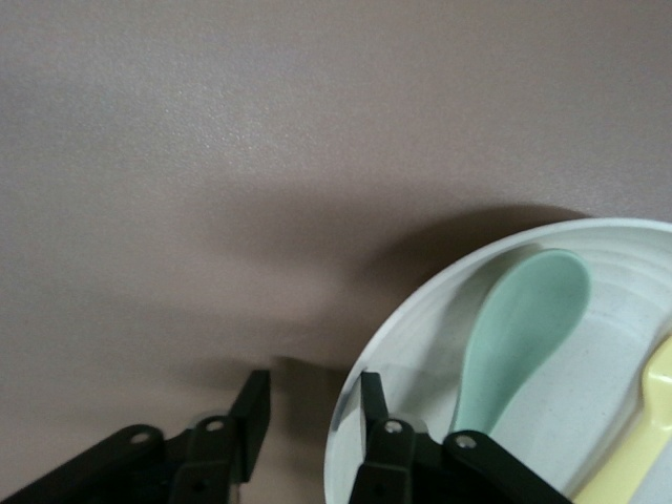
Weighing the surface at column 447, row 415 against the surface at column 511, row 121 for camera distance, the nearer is the surface at column 511, row 121.
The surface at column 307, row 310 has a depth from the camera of 6.4 inches.
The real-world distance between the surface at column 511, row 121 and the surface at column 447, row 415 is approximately 4.8 inches.
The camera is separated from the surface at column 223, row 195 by 6.0 inches.
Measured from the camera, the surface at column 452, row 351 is 6.6 inches away.
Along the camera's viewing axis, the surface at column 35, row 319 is 6.2 inches out.
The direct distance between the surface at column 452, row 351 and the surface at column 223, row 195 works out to 4.4 inches.
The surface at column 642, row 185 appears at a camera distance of 6.2 inches.
